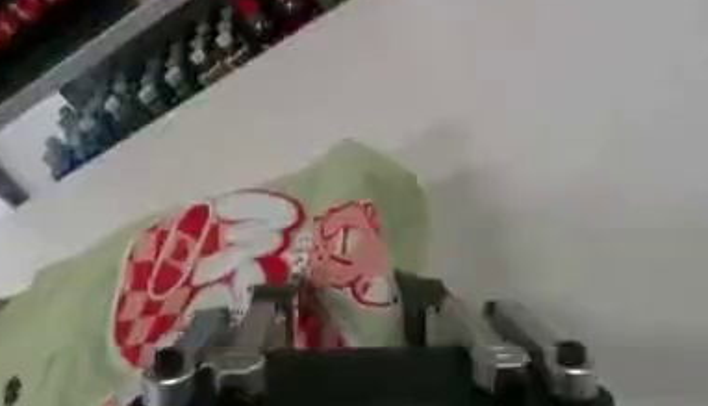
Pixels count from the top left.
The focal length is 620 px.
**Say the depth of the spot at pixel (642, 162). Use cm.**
22.2 cm

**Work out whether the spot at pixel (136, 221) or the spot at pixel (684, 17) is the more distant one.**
the spot at pixel (136, 221)

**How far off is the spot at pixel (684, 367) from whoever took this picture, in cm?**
17.2 cm

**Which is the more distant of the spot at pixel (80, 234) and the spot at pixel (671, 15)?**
the spot at pixel (80, 234)

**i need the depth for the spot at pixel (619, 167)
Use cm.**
22.6 cm

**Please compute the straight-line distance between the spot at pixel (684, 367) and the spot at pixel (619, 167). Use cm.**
8.0 cm

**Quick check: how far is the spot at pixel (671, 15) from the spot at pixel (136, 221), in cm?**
33.1 cm

